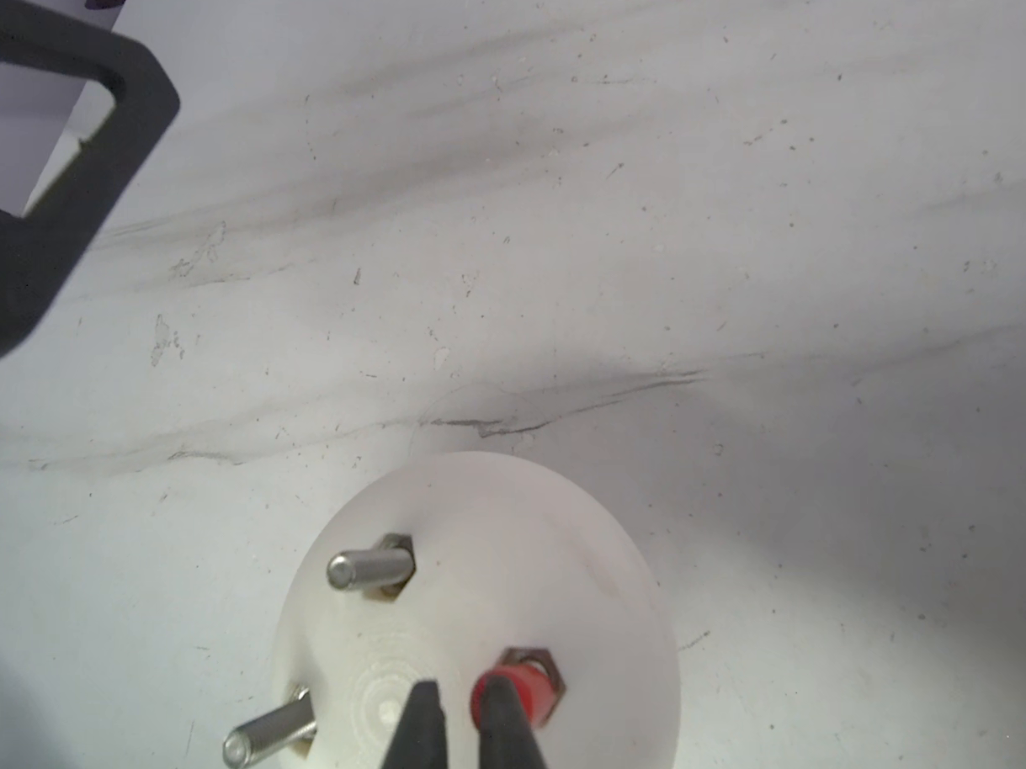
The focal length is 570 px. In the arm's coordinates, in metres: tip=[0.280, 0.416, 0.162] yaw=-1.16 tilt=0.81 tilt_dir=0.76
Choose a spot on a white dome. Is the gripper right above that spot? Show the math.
White dome: at (528, 557)
Where the gripper would land: (577, 630)
Error right in the picture ≈ 0.005 m, ignoring height (the point only appears left of the landing spot because of the viewpoint)
Error up in the picture ≈ 0.023 m
Picture right, in the arm's axes = (cos(yaw), sin(yaw)) = (cos(-1.16), sin(-1.16)) = (0.399, -0.917)
Picture up, in the arm's axes = (-sin(yaw), cos(yaw)) = (0.917, 0.399)
Move = error right × picture right + error up × picture up = 0.005 × (0.399, -0.917) + 0.023 × (0.917, 0.399) = (0.023, 0.005) m
New position = tip + move = (0.280, 0.416) + (0.023, 0.005) = (0.303, 0.421) m
Length of the move = √(0.023² + 0.005²) = 0.024 m
Lined up (within 0.02 m)? 0.024 ≥ 0.02, so no
